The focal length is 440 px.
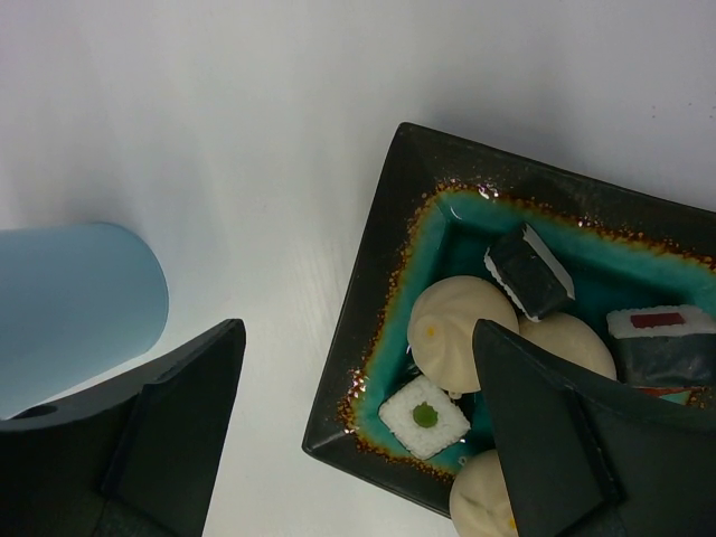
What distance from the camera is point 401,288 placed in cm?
24.9

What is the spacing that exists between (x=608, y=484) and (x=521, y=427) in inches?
1.48

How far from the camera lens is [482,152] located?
0.216 metres

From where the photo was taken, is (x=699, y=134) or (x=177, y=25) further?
(x=177, y=25)

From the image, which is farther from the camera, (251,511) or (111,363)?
(251,511)

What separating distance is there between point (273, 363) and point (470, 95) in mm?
208

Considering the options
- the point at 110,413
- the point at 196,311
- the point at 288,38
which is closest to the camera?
the point at 110,413

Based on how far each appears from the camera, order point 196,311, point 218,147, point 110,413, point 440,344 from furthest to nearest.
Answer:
point 196,311
point 218,147
point 440,344
point 110,413

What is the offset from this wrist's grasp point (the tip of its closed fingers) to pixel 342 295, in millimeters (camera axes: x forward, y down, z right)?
(128, -5, -11)

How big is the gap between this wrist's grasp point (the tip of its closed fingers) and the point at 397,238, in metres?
0.102

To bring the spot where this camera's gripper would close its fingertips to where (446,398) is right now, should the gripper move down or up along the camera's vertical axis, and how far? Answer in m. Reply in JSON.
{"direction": "down", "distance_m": 0.048}

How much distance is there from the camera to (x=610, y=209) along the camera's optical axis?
0.209 m

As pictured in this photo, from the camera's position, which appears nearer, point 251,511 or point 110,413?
point 110,413

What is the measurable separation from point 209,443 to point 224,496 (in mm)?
256

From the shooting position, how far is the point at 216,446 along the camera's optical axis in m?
0.122

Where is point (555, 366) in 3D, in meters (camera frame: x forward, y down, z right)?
(0.099, 0.021, 0.044)

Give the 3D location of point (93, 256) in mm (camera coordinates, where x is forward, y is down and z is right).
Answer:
(270, -10, -167)

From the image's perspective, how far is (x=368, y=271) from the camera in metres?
0.245

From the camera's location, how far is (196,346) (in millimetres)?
118

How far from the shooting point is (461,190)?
230mm

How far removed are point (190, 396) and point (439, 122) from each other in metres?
0.199

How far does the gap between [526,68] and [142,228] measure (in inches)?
10.52

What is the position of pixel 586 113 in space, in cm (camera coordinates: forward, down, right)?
(22.4, -8.3, 11.6)

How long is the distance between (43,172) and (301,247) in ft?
0.708

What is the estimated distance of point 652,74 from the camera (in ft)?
0.701

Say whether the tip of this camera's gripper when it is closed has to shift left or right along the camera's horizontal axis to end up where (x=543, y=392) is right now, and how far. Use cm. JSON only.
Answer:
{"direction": "right", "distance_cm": 4.0}

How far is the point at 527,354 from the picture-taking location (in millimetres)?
108
